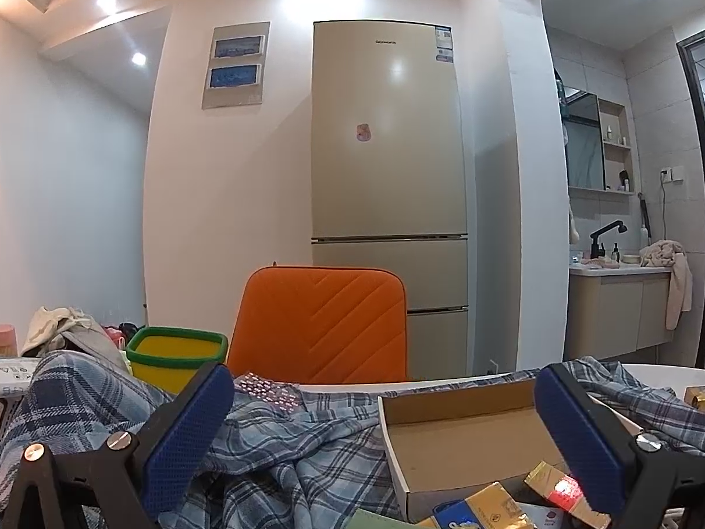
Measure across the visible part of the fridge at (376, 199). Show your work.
Real size ≈ 52.3 cm
Endpoints: (311, 200), (467, 198)
Size in pixels = √((467 − 311)² + (200 − 198)²) = 156 px
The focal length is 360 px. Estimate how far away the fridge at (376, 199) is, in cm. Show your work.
Distance from the camera = focal length × real size ÷ size in pixels = 360 × 52.3 ÷ 156 = 120.7 cm
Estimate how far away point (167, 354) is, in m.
0.433
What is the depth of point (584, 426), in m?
0.073
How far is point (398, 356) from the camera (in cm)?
57.7
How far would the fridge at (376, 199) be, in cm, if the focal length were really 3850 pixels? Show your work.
Distance from the camera = focal length × real size ÷ size in pixels = 3850 × 52.3 ÷ 156 = 1290.7 cm
